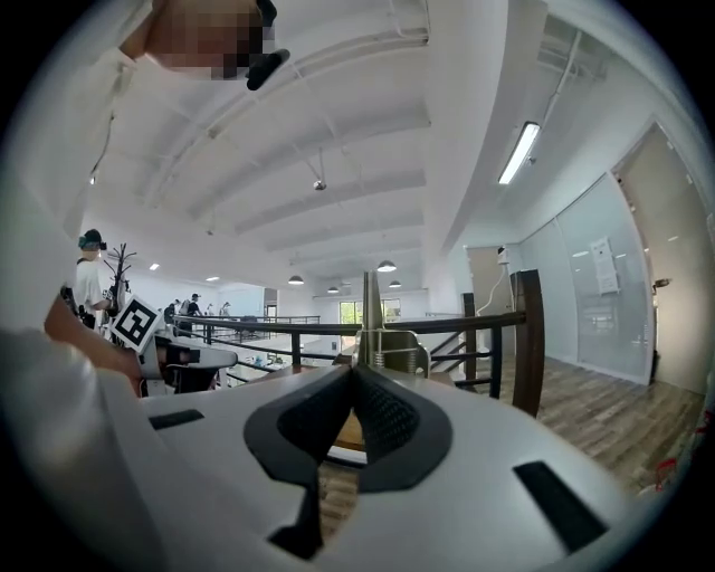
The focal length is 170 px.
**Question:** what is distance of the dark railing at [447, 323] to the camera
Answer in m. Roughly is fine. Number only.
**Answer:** 0.9

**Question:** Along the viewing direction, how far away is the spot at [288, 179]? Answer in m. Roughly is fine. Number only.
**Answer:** 3.0

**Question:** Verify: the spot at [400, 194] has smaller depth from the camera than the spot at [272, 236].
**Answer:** yes

